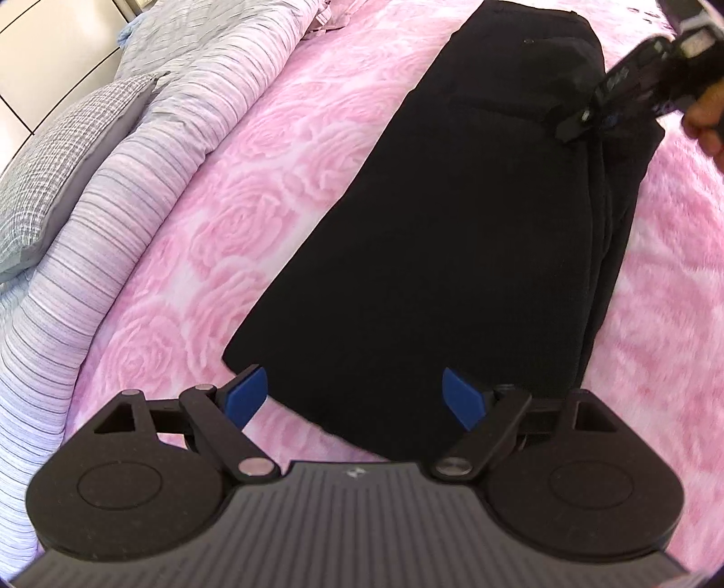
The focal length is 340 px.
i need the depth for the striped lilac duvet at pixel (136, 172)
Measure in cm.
about 30.1 centimetres

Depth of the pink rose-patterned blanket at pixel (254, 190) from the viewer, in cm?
about 33.4 centimetres

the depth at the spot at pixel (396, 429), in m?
about 0.181 metres

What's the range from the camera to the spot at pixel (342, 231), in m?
about 0.248 metres

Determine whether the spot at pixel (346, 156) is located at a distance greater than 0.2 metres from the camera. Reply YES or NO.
YES

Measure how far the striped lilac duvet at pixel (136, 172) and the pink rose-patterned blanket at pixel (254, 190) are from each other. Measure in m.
about 0.146 metres

